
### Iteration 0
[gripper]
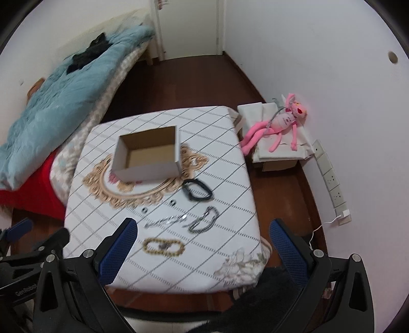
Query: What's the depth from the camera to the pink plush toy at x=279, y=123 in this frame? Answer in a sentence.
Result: That's 759 mm.
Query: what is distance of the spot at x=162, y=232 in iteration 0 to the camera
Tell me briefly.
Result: Somewhere near 338 mm.

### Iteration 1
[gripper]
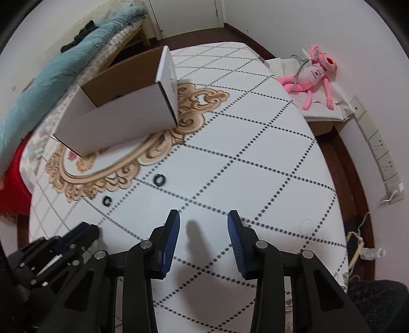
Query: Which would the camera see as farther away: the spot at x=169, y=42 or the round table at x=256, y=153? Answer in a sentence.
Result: I'd go with the spot at x=169, y=42.

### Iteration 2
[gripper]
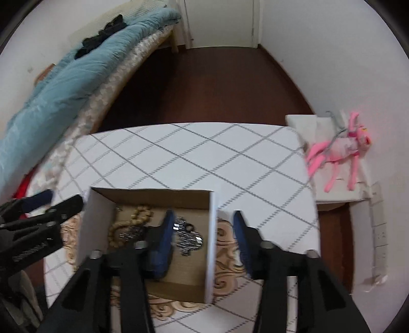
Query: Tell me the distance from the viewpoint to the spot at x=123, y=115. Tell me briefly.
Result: Around 1030 mm.

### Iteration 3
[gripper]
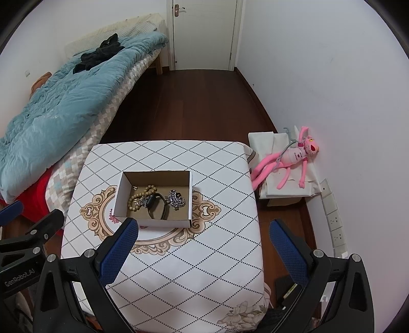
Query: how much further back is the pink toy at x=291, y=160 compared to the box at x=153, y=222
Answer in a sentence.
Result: It's 419 mm deeper.
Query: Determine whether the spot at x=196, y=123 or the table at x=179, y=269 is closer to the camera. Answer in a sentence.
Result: The closer one is the table at x=179, y=269.
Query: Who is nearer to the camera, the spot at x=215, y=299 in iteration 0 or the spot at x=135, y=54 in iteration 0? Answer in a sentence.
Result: The nearer one is the spot at x=215, y=299 in iteration 0.
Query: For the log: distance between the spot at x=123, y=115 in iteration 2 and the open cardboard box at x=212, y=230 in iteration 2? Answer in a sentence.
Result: They're about 1191 mm apart.
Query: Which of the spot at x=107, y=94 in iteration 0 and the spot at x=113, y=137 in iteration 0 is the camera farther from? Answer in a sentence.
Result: That would be the spot at x=107, y=94 in iteration 0.
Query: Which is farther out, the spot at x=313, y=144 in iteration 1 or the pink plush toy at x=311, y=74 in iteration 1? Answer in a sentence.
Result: That would be the pink plush toy at x=311, y=74 in iteration 1.
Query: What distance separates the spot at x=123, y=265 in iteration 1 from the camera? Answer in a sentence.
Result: I'd say 60 mm.
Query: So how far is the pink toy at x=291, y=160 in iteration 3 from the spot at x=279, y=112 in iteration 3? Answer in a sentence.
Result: My estimate is 487 mm.
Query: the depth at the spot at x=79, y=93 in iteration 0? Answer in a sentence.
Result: It's roughly 475 mm from the lens.
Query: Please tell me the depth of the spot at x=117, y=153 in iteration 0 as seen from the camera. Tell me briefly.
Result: Around 385 mm.
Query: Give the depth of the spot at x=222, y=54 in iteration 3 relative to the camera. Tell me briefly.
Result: Depth: 1718 mm.
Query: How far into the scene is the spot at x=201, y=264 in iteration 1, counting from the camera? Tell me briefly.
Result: Roughly 125 mm.
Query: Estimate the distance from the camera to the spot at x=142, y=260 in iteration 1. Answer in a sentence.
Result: It's about 62 mm away.
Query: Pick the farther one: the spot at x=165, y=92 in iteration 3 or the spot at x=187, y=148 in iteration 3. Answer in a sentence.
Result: My answer is the spot at x=165, y=92 in iteration 3.
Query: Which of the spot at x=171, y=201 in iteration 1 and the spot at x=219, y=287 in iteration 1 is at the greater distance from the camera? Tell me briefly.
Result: The spot at x=171, y=201 in iteration 1, by depth.
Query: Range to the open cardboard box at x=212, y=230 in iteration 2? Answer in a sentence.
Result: That's 144 mm.
